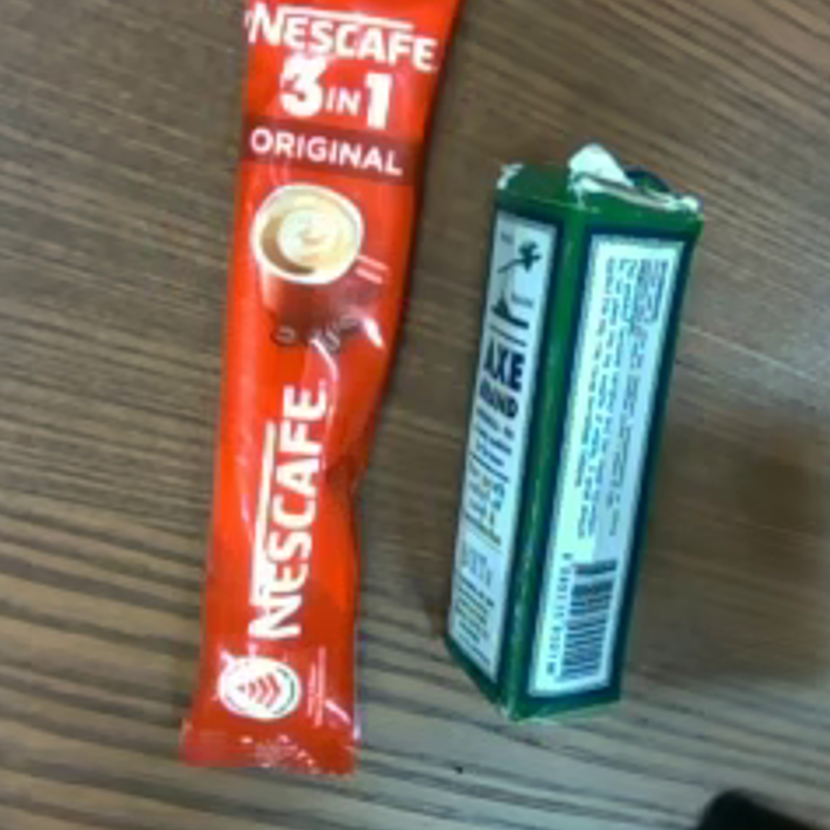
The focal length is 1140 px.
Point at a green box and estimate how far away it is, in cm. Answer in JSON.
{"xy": [593, 246], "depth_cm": 18.3}
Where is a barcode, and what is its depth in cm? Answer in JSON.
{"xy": [593, 579], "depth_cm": 20.6}
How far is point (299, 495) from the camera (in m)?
0.20
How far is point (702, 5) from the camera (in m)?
0.21
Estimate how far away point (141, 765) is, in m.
0.23
